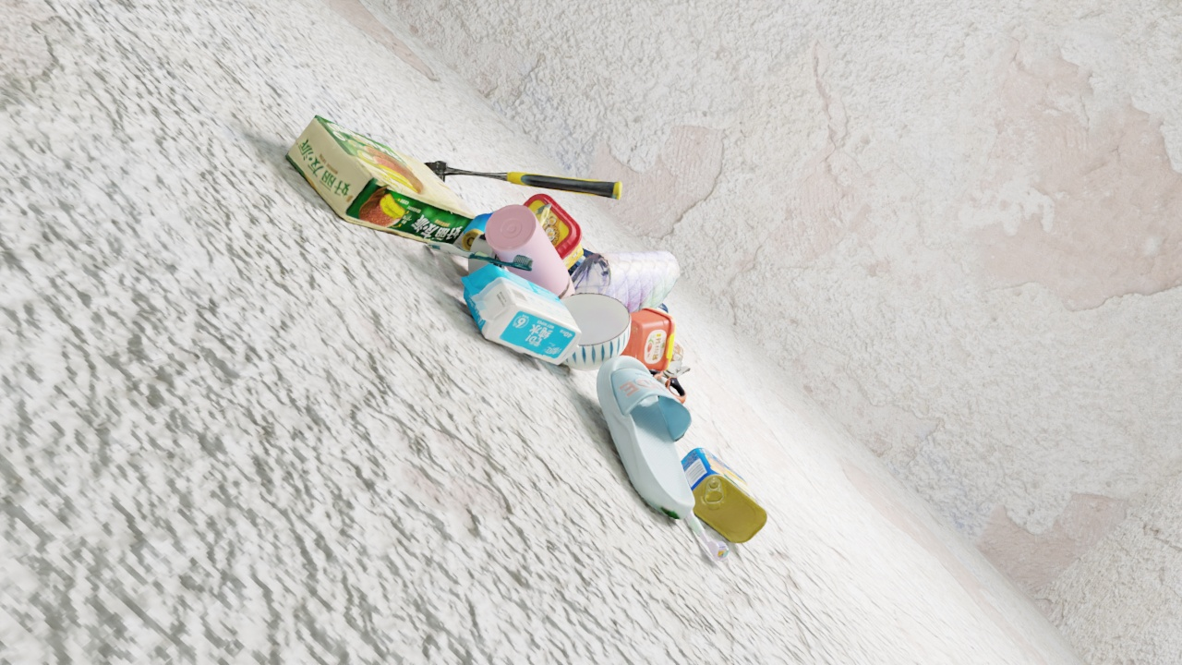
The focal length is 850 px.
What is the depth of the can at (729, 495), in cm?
103.3
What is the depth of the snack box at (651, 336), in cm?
130.9
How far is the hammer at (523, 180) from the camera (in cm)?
136.3
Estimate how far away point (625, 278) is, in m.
1.28
